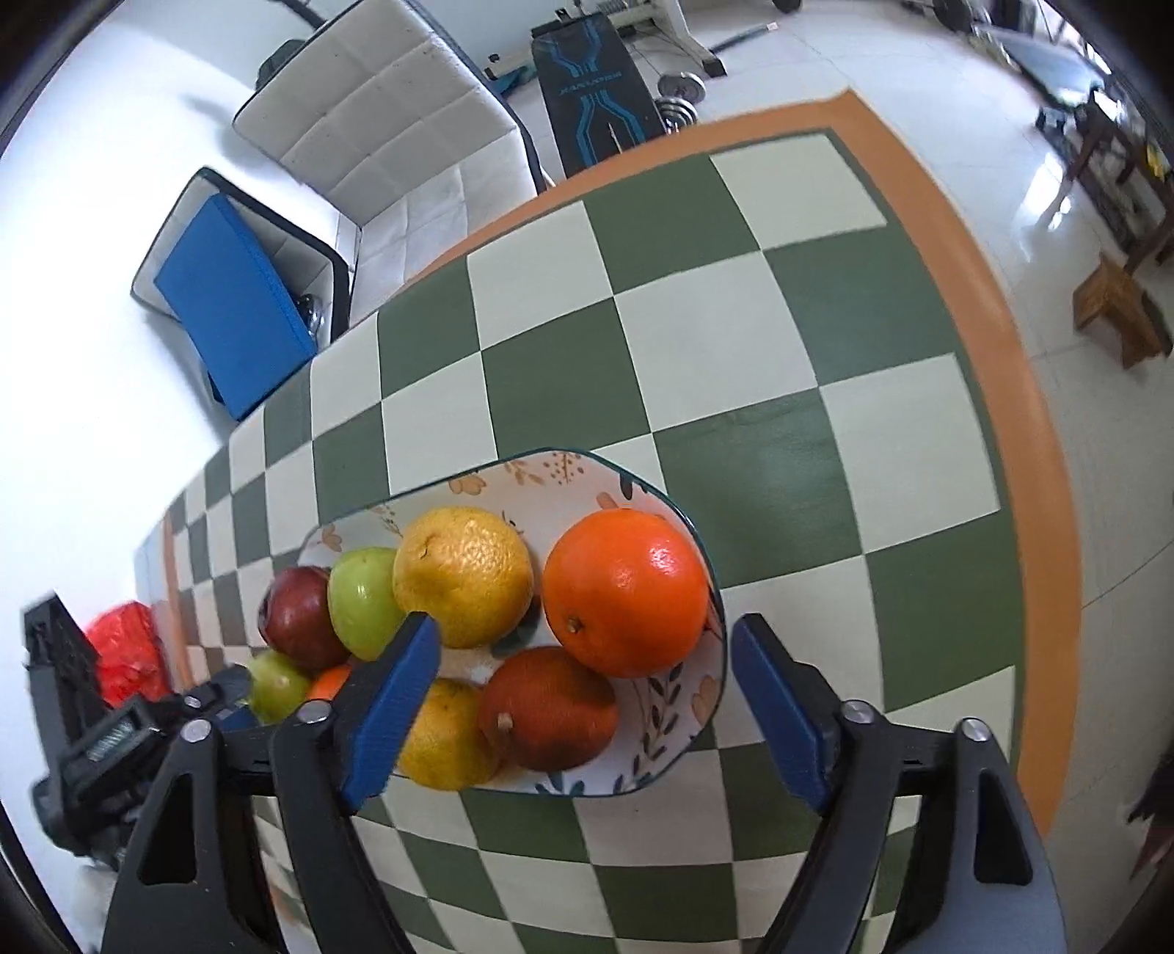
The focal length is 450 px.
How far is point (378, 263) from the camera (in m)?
0.709
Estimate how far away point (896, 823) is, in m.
0.138
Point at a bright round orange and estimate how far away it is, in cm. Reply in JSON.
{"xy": [625, 592], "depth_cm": 13.5}
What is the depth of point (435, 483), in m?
0.208
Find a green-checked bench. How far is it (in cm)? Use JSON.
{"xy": [734, 351], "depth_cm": 18.7}
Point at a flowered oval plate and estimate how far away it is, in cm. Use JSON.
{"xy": [660, 722], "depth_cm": 17.2}
